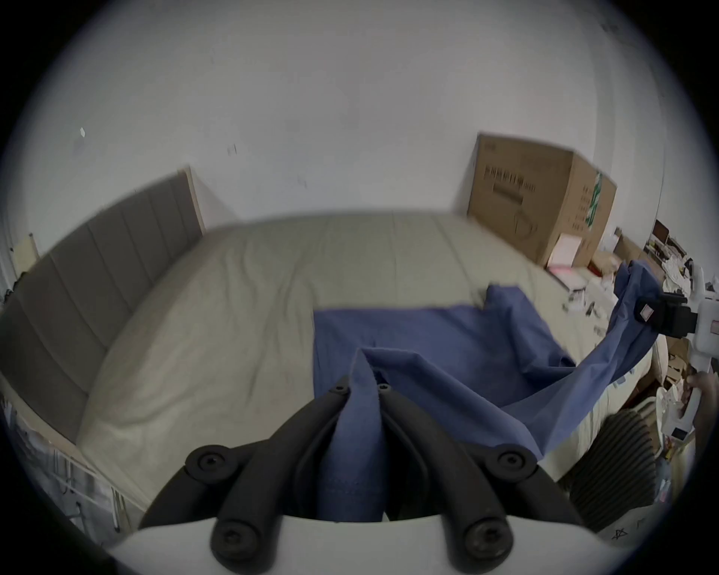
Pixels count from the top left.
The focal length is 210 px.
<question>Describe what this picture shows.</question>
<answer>A gripper holds part of a blue cloth over a bed with a pale sheet, while another gripper on the right holds a different part of the cloth.</answer>
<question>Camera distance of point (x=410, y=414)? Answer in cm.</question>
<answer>7.2</answer>
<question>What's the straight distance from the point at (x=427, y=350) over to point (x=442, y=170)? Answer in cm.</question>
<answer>99.8</answer>
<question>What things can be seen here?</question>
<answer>Bed, headboard, blue cloth, cardboard box, grippers, wall</answer>
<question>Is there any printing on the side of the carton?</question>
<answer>Yes, there is.</answer>
